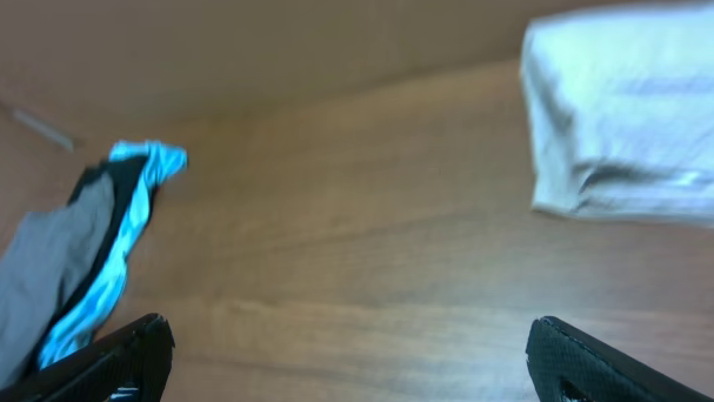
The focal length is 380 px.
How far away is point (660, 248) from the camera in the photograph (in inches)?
14.69

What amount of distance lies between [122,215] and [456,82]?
609mm

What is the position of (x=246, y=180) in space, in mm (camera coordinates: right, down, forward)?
(-186, -35, 638)

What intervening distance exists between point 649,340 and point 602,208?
130mm

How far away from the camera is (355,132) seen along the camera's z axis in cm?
60.7

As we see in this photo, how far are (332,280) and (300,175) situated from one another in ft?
0.626

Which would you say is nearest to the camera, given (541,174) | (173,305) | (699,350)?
(699,350)

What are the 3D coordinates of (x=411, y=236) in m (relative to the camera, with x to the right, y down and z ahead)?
(0.067, 0.044, 0.475)

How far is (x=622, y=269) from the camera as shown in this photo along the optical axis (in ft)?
1.231

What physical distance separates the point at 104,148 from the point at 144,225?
1.117 feet

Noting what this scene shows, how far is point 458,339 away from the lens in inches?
15.53

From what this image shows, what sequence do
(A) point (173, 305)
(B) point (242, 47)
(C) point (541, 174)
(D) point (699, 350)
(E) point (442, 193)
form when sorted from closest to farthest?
1. (D) point (699, 350)
2. (C) point (541, 174)
3. (E) point (442, 193)
4. (A) point (173, 305)
5. (B) point (242, 47)

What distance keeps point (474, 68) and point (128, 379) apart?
2.001 ft

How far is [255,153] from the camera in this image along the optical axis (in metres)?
0.666

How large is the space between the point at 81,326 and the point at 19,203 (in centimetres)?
53.0

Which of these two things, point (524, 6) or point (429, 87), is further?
point (429, 87)

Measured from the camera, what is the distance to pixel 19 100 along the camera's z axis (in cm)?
79.2

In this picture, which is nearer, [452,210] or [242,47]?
[452,210]

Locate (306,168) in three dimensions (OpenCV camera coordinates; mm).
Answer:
(-80, -51, 602)

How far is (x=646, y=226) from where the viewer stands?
0.388 m

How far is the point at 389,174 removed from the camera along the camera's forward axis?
538mm

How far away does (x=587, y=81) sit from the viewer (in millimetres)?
408

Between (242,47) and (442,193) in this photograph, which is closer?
(442,193)
